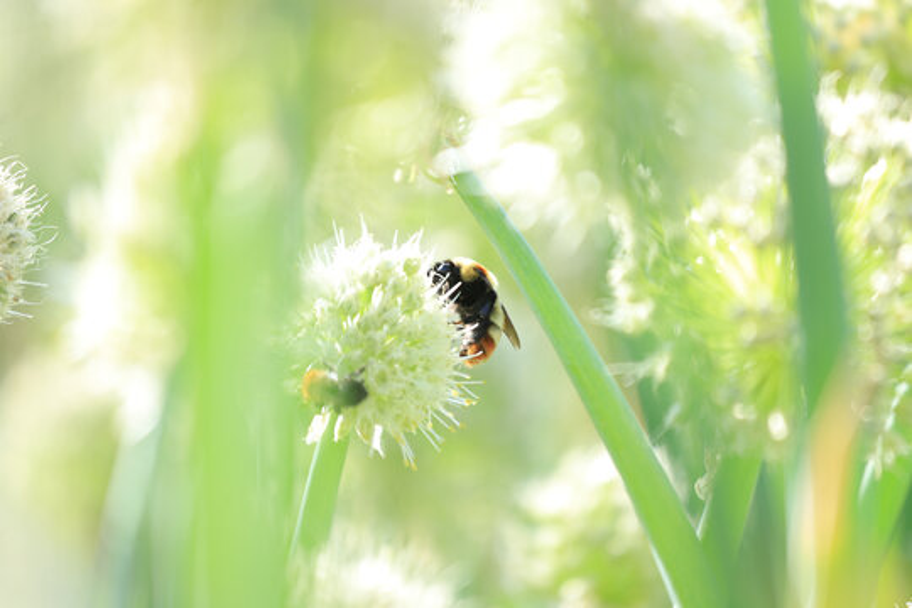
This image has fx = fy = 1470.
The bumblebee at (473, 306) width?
8 millimetres
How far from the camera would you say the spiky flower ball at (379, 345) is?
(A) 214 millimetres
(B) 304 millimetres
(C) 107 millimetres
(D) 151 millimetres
(A)
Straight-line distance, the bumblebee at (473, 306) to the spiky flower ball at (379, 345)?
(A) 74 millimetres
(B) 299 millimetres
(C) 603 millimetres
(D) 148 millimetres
(A)
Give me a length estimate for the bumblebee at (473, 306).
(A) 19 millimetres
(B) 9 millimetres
(A)
